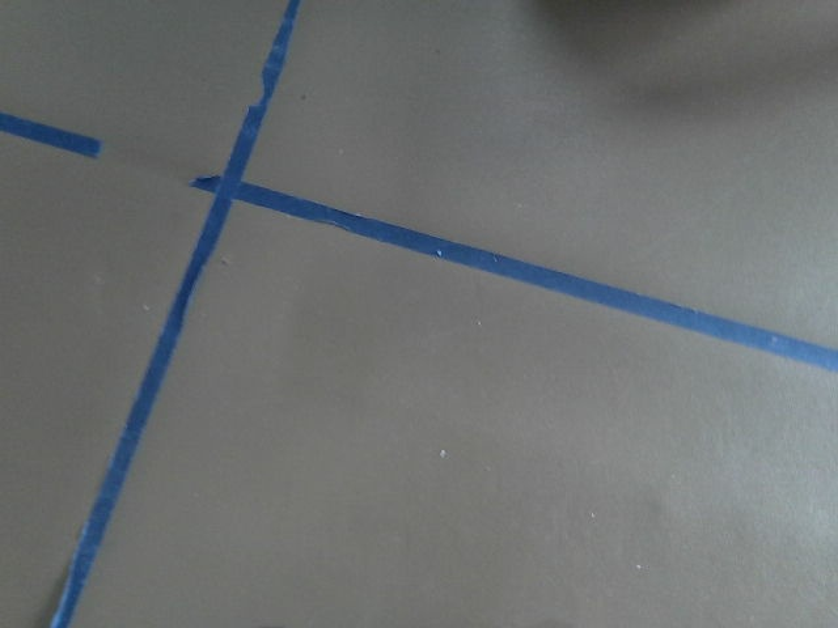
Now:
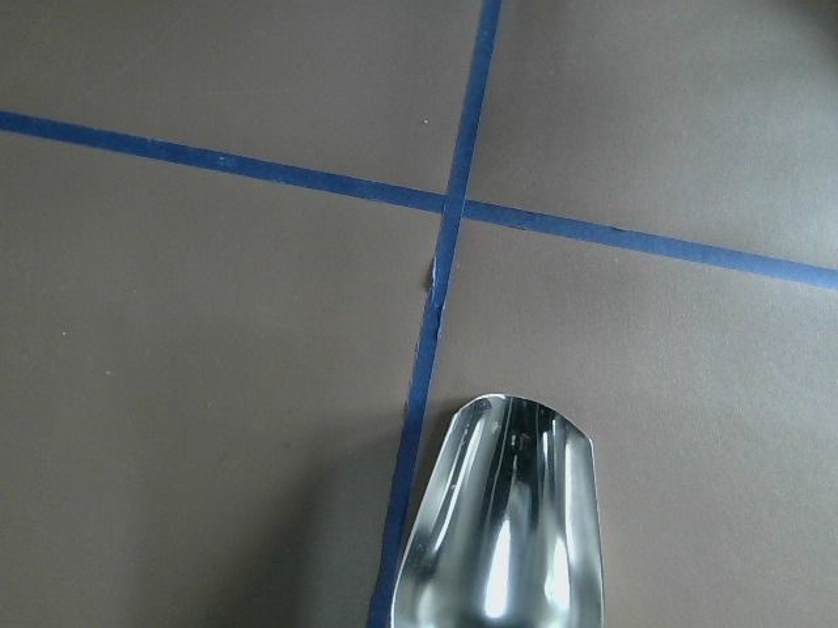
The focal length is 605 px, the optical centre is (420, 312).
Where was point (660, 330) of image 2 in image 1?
out of view
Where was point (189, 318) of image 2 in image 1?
[733, 514]
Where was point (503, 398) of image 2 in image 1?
out of view
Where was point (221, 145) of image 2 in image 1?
[774, 325]
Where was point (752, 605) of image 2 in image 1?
out of view
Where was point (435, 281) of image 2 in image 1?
out of view
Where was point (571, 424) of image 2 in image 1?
out of view
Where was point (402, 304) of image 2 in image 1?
out of view
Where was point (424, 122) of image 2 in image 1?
out of view
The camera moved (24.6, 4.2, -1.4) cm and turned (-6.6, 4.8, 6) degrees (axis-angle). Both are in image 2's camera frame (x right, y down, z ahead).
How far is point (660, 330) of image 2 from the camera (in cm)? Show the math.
Match in image 1: out of view, so can't triangulate
Estimated depth ≈ 32.1 cm
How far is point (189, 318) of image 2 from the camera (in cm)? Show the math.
Match in image 1: (733, 514)
Lens distortion: small
With the camera's turn undone = (733, 514) rotated by (6.6, -4.8, -6) degrees = (678, 404)
Disparity in x = 678 − 189 = 489 px
Pixels from centre = 678 − 420 = 258 px
Depth = (focal length × move right − pixels from centre × move ahead) ÷ disparity = (605 × 24.6 − 258 × (-1.4)) ÷ 489 = (14883 − (-361.2)) ÷ 489 = 15244.2 ÷ 489 = 31.2 cm
